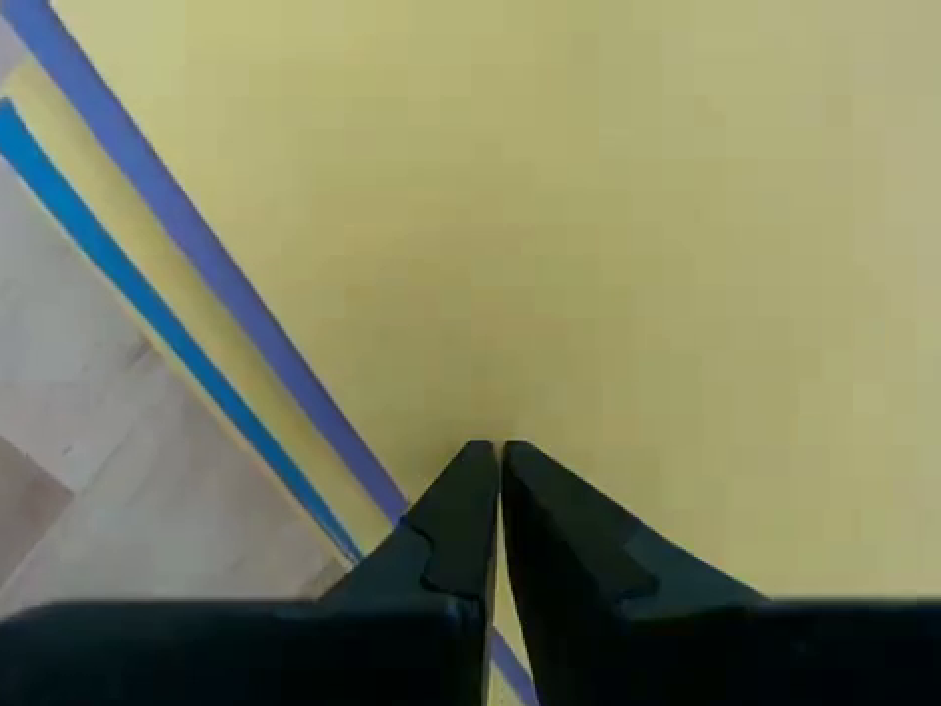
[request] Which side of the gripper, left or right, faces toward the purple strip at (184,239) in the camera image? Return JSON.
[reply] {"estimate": "left"}
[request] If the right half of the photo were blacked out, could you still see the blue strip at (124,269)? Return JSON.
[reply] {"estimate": "yes"}
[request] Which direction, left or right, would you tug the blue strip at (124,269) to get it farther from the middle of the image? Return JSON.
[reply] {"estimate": "left"}
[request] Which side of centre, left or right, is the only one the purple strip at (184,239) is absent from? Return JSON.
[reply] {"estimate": "right"}
